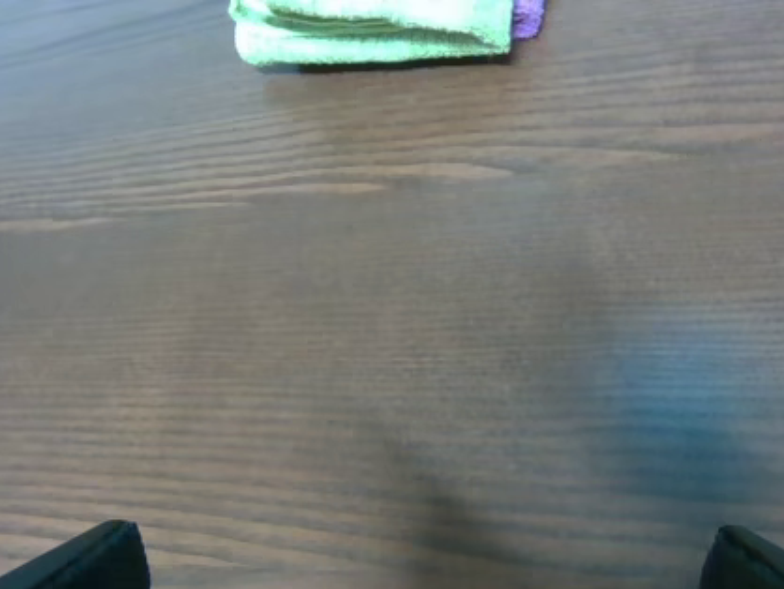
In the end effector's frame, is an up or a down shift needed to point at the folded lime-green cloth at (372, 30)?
Up.

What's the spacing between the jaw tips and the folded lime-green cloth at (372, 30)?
30.5 centimeters.

